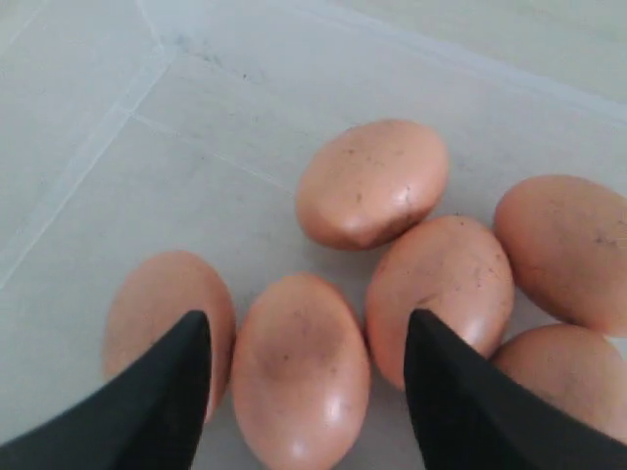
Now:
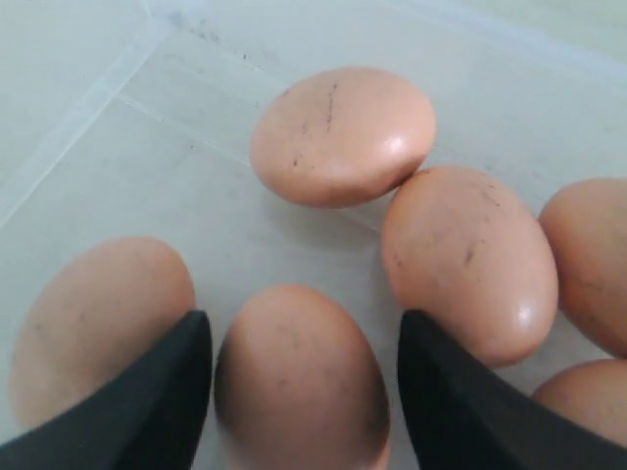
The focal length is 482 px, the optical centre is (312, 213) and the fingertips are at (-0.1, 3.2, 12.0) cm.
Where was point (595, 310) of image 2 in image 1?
[543, 288]
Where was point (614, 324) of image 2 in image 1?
[557, 298]
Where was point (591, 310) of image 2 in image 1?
[540, 288]
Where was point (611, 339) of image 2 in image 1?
[558, 309]
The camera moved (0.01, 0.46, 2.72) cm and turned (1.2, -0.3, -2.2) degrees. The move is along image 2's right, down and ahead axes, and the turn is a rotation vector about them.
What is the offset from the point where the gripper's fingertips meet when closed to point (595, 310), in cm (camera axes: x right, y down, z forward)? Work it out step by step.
In image 1: (543, 288)
Lens distortion: small
Corrected for the turn = (543, 288) rotated by (-1.2, 0.3, 2.2) degrees = (544, 308)
Parallax in x = 544 − 595 = -51 px
Pixels from centre = 544 − 312 = 232 px
Depth = (focal length × move right − pixels from centre × move ahead) ÷ parallax = (482 × 0.01 − 232 × 2.72) ÷ (-51) = (4.82 − 631.04) ÷ (-51) = -626.22 ÷ (-51) = 12.3 cm
Right of the camera = (x − centre x) × depth ÷ focal length = (595 − 312) × 12.3 ÷ 482 = 7.2 cm
Down from the camera = (y − centre y) × depth ÷ focal length = (310 − 213) × 12.3 ÷ 482 = 2.5 cm
From the fingertips = (right, down, depth) − fingertips = (7.2, 2.5, 12.3) − (-0.1, 3.2, 12.0) = (7.3, -0.7, 0.3) cm
Is that point where the fingertips would close? no
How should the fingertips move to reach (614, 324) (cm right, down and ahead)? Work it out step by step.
In image 1: (557, 298)
Lens distortion: small
Corrected for the turn = (557, 298) rotated by (-1.2, 0.3, 2.2) degrees = (558, 318)
Parallax in x = 558 − 614 = -56 px
Pixels from centre = 558 − 312 = 246 px
Depth = (focal length × move right − pixels from centre × move ahead) ÷ parallax = (482 × 0.01 − 246 × 2.72) ÷ (-56) = (4.82 − 669.12) ÷ (-56) = -664.3 ÷ (-56) = 11.9 cm
Right of the camera = (x − centre x) × depth ÷ focal length = (614 − 312) × 11.9 ÷ 482 = 7.5 cm
Down from the camera = (y − centre y) × depth ÷ focal length = (324 − 213) × 11.9 ÷ 482 = 2.7 cm
From the fingertips = (right, down, depth) − fingertips = (7.5, 2.7, 11.9) − (-0.1, 3.2, 12.0) = (7.6, -0.5, -0.1) cm
Is that point where the fingertips would close? no
